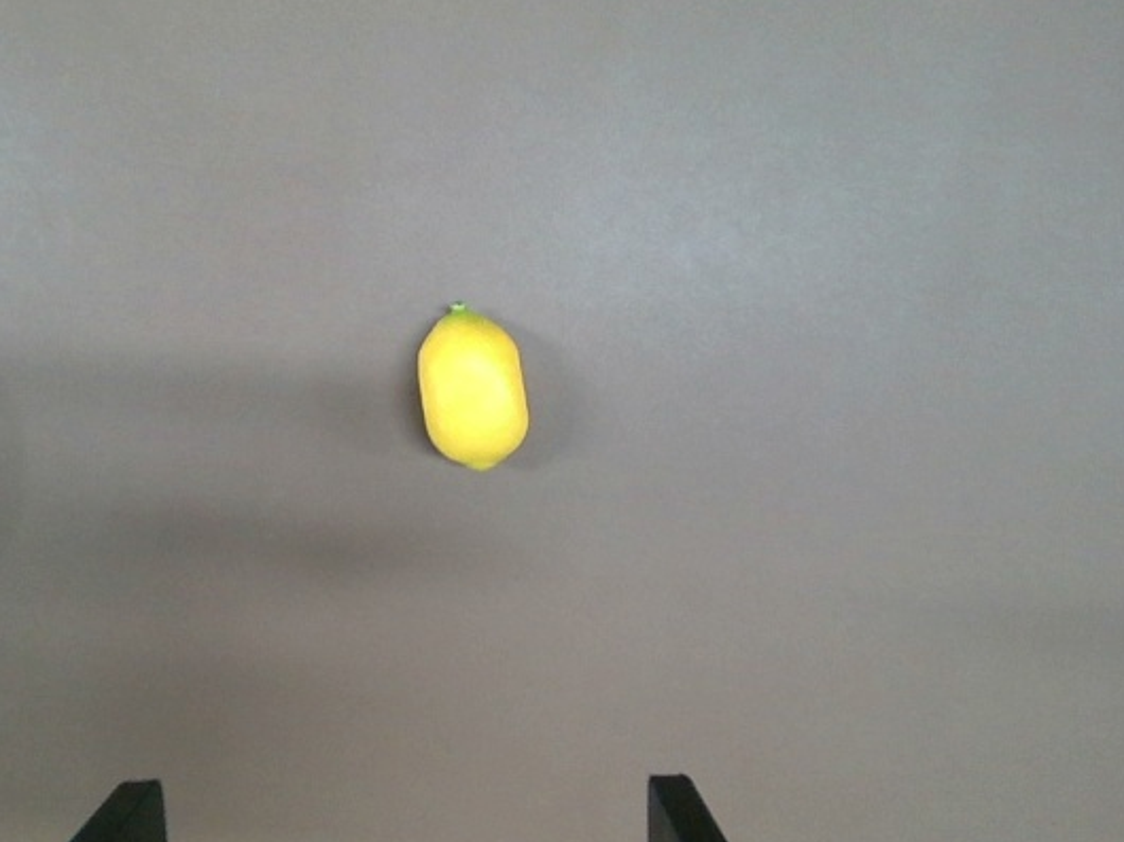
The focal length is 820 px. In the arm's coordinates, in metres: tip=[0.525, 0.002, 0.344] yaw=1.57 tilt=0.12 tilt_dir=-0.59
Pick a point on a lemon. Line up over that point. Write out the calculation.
Lemon: at (469, 370)
Going straight down, the gripper lands at: (478, 464)
Offset right in the picture ≈ -0.002 m
Offset up in the picture ≈ 0.062 m
Picture right, in the arm's axes = (cos(yaw), sin(yaw)) = (cos(1.57), sin(1.57)) = (0.001, 1.000)
Picture up, in the arm's axes = (-sin(yaw), cos(yaw)) = (-1.000, 0.001)
Move = offset right * picture right + offset up * picture up = -0.002 * (0.001, 1.000) + 0.062 * (-1.000, 0.001) = (-0.062, -0.002) m
Target = tip + move = (0.525, 0.002) + (-0.062, -0.002) = (0.463, 0.000) m
Length of the move = sqrt((-0.062)^2 + (-0.002)^2) = 0.062 m
Lined up before moving (within 0.02 m)? 0.062 >= 0.02, so no
